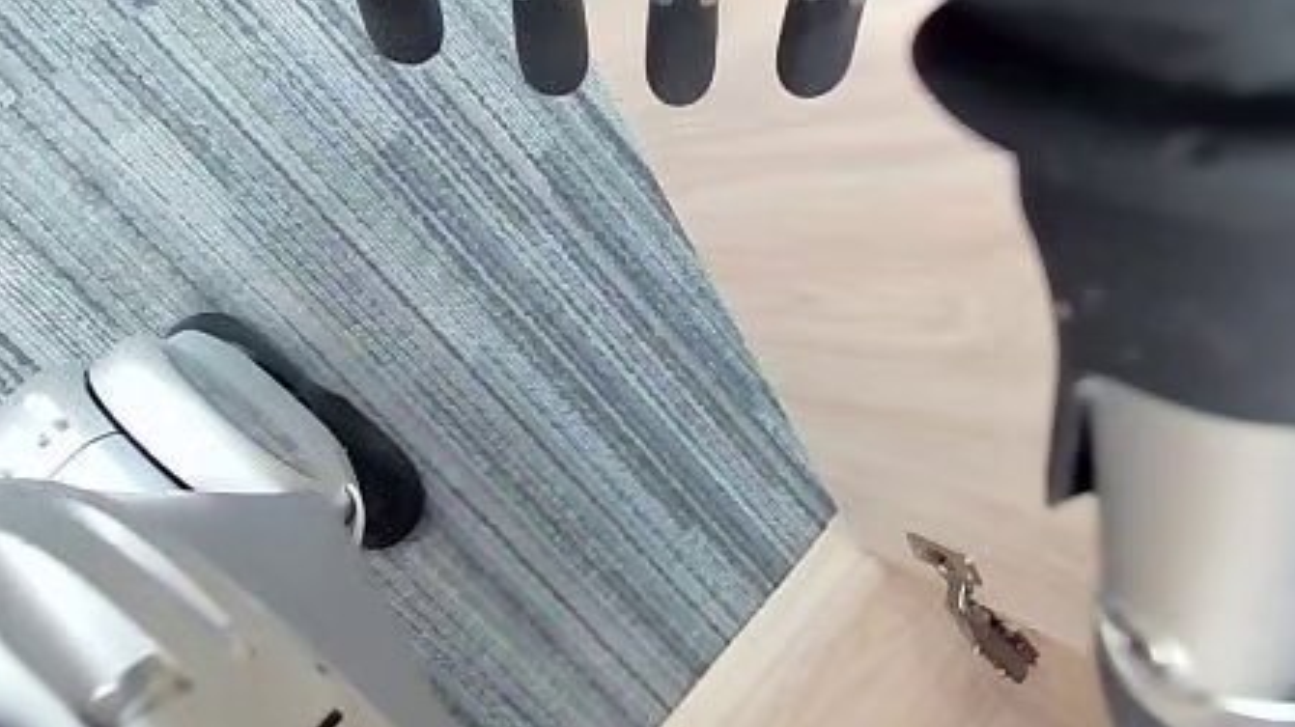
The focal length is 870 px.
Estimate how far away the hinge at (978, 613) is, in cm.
53.9
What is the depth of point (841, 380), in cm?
52.1
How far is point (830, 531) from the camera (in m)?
0.681
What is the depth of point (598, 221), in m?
0.636
